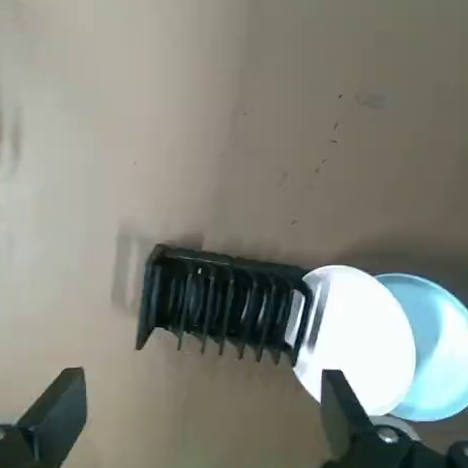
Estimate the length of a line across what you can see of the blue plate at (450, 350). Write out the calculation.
Actual size ~ 16.5 cm
Opposite edges: (428, 279), (442, 418)
Size in pixels = sqrt((442 - 428)**2 + (418 - 279)**2) = 140 px
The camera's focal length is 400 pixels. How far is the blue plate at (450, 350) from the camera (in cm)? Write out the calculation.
Depth = focal length * actual size / size in pixels = 400 * 16.5 / 140 = 47.1 cm
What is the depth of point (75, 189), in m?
0.534
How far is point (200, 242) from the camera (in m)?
0.550
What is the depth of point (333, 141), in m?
0.515
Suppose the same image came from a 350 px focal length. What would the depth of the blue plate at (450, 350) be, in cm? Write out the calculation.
Depth = focal length * actual size / size in pixels = 350 * 16.5 / 140 = 41.2 cm
